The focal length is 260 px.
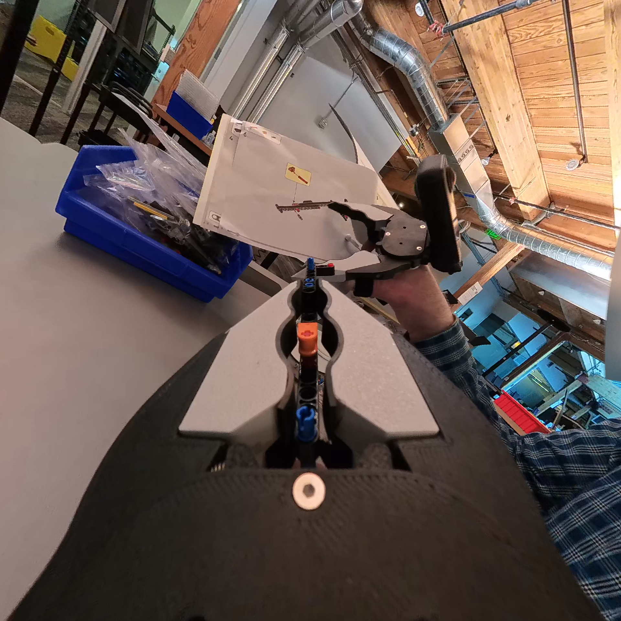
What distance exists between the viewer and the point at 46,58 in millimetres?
3374

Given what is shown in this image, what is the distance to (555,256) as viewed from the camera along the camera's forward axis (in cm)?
359.6

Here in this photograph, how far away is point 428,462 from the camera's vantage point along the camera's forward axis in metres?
0.057

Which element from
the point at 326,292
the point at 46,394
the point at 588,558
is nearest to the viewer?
the point at 326,292

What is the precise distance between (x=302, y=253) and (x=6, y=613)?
0.359 m

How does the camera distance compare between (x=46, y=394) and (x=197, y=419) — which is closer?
(x=197, y=419)

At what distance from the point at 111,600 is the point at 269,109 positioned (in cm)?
487.7

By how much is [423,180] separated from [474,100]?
13.544ft

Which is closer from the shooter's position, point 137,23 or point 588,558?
point 588,558

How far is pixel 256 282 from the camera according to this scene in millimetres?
638

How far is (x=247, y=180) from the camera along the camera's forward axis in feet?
1.202

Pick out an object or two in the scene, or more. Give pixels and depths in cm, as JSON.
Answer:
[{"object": "booklet", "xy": [268, 188], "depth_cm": 37.7}, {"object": "grey table", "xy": [67, 336], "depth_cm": 21.8}, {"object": "blue pin", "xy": [305, 423], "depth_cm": 9.5}, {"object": "long black Lego beam", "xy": [307, 386], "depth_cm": 10.9}]

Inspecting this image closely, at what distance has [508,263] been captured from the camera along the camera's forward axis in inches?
189.67

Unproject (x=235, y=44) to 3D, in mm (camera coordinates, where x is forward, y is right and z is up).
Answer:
(2934, -843, 2995)

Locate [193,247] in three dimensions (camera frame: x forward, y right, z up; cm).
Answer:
(37.7, -16.9, 9.1)

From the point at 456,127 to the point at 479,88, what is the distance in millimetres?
381

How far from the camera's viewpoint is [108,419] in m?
0.191

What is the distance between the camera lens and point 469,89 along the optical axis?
3357 millimetres
